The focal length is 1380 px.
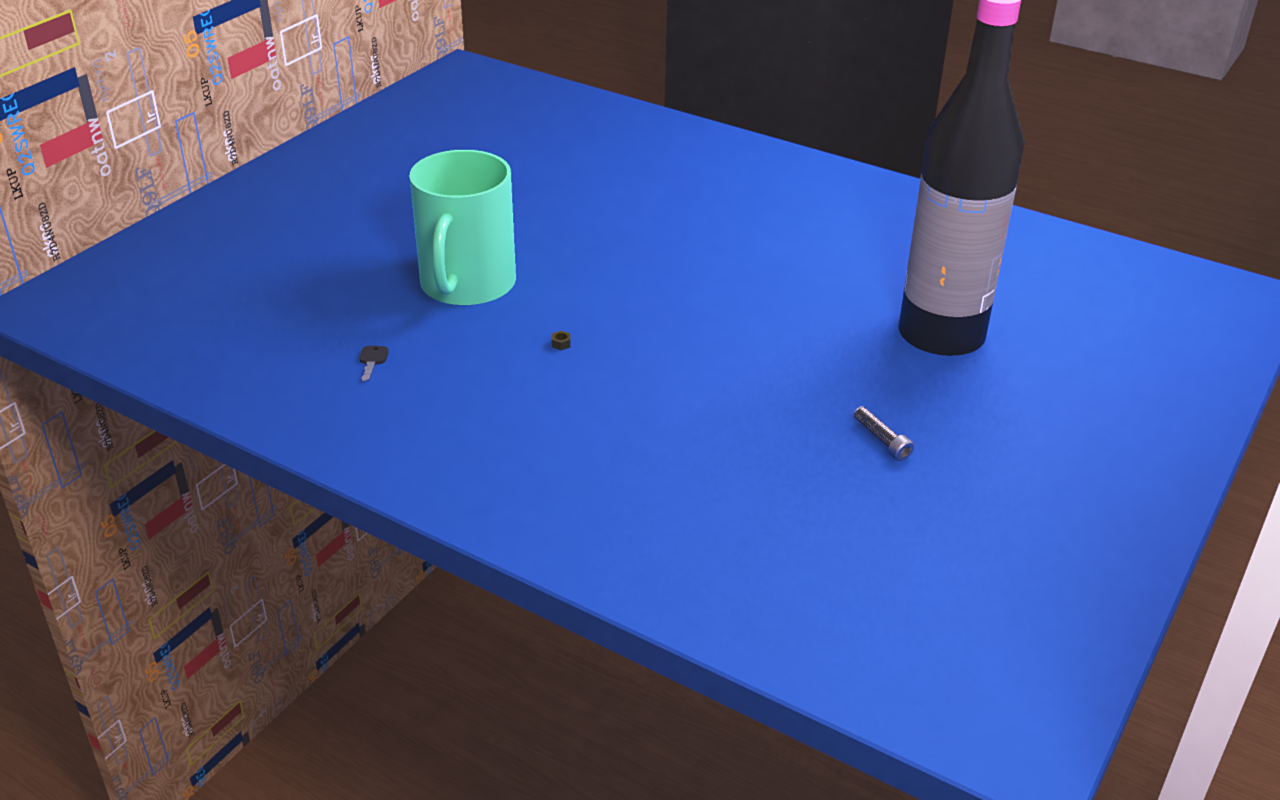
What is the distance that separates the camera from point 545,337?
1.194 m

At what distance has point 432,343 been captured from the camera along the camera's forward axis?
118.4 cm

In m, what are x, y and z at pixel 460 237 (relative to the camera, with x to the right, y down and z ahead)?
(-0.155, -0.140, 1.191)

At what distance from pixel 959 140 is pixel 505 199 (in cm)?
38.7

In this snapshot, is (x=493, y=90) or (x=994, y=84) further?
(x=493, y=90)

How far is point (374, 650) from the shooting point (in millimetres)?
1921

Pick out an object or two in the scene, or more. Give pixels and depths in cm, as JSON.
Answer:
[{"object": "bottle", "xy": [965, 197], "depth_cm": 108.8}, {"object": "bolt", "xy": [885, 434], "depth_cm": 107.1}]

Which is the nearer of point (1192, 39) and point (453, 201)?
point (453, 201)

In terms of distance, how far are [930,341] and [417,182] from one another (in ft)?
1.533

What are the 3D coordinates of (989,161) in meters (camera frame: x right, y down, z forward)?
(0.270, -0.184, 1.068)

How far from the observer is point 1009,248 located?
132.2cm

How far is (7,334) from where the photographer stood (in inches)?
46.75

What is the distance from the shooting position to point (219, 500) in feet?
5.195

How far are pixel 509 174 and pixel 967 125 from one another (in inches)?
15.37

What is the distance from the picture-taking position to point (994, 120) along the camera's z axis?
3.478 ft

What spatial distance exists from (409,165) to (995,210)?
2.075 feet

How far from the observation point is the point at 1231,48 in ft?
11.242

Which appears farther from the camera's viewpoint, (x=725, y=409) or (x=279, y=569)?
(x=279, y=569)
